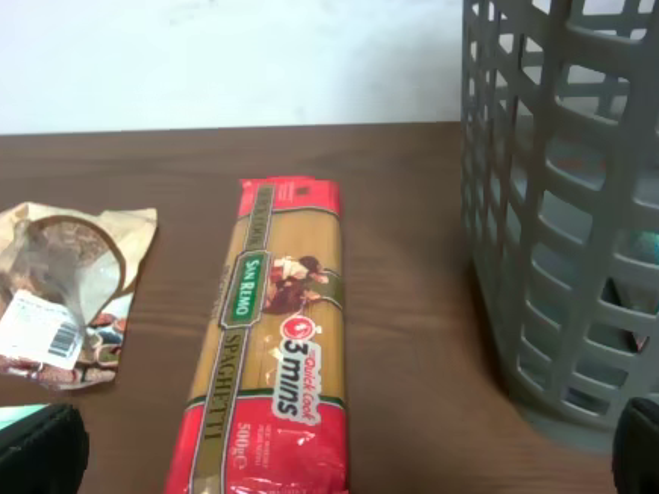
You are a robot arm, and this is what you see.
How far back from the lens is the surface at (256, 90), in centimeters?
59.0 cm
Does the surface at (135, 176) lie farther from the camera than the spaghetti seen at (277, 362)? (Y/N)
Y
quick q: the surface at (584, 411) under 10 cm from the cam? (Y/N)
N
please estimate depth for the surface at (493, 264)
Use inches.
11.2 in
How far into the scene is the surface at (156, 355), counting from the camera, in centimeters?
32.1 cm
